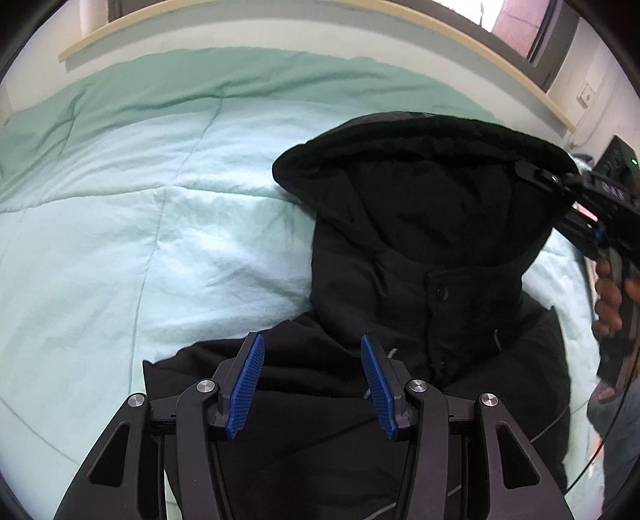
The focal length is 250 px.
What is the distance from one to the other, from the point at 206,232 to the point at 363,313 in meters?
0.164

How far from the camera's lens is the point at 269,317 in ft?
0.659

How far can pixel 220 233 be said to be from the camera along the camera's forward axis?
0.224m

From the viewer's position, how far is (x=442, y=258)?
0.218 metres

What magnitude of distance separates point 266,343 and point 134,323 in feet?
0.405

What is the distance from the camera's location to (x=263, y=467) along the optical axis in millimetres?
133

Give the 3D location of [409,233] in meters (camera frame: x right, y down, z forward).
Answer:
(0.087, -0.037, 0.217)

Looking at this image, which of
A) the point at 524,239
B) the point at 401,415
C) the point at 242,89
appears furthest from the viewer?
the point at 242,89

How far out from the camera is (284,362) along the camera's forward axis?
17.6 centimetres

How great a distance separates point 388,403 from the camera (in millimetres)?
71

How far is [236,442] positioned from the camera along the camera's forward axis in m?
0.135

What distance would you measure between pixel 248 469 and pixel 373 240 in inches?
8.13

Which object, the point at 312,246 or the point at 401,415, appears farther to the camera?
the point at 312,246

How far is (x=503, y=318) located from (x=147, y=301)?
343 mm

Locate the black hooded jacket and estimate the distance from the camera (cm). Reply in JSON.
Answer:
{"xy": [420, 248], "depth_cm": 21.7}

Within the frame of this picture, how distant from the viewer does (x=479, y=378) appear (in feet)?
0.616

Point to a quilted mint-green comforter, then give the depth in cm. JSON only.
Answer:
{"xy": [140, 224], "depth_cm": 20.9}

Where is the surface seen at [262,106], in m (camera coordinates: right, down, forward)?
(-0.082, -0.254, 0.311)

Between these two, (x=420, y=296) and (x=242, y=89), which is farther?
(x=242, y=89)
